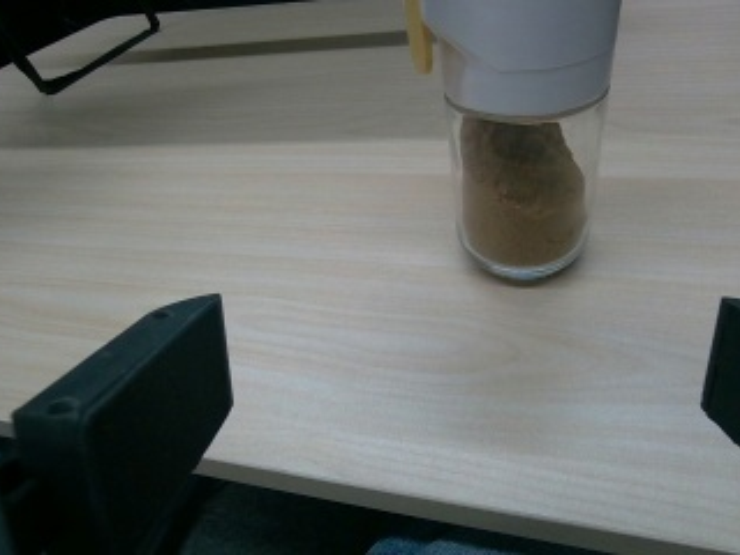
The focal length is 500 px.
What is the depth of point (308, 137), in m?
0.342
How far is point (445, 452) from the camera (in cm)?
15.9
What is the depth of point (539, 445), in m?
0.157
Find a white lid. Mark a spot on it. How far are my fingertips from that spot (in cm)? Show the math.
Where the fingertips would meet: at (457, 306), depth ≈ 11.2 cm
White lid: at (526, 52), depth ≈ 14.6 cm
Forward = object depth - fingertip depth = 14.6 - 11.2 = 3.4 cm
Right of the fingertips ≈ 2.3 cm
Down from the fingertips ≈ -7.2 cm
Distance = sqrt(forward^2 + right^2 + down^2) = sqrt(3.4^2 + 2.3^2 + (-7.2)^2) = 8.3 cm
